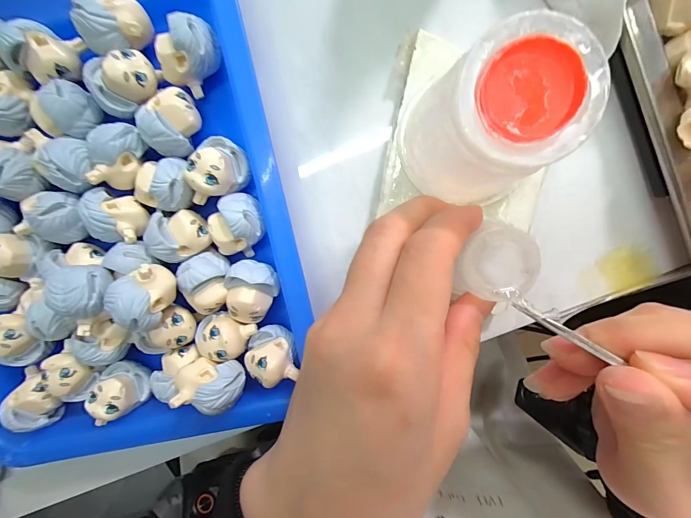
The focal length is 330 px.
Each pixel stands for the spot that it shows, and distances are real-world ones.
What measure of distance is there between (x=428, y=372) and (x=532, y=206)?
0.10 meters

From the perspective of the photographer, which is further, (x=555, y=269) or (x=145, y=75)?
(x=555, y=269)

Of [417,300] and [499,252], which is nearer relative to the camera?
[417,300]

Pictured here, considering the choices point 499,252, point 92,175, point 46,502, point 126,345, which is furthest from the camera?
point 46,502

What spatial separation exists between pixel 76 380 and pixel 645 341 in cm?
22.6

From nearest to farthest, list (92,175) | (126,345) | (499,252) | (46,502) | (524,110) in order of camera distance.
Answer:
(524,110) → (499,252) → (92,175) → (126,345) → (46,502)

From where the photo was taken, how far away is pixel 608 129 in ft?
0.50

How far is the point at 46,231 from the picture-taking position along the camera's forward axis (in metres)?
0.15

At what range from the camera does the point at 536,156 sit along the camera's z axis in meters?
0.09

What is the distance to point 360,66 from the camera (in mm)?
154

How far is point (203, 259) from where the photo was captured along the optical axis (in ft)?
0.49

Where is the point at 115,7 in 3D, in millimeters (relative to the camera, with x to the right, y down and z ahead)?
(-93, -102, 136)

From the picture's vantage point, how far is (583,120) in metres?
0.09

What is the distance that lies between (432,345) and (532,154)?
0.06 metres

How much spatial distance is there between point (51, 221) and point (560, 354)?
0.697ft

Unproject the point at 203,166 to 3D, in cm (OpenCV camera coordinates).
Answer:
(-5.8, -3.8, 13.7)

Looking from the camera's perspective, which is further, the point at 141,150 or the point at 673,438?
the point at 141,150

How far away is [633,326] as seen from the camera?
0.344 feet

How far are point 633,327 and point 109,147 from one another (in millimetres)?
203

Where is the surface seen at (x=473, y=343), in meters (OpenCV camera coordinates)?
(0.047, 0.031, 0.124)

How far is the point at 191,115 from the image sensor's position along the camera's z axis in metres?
0.14

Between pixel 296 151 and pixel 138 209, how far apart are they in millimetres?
77

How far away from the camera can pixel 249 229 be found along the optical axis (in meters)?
0.14
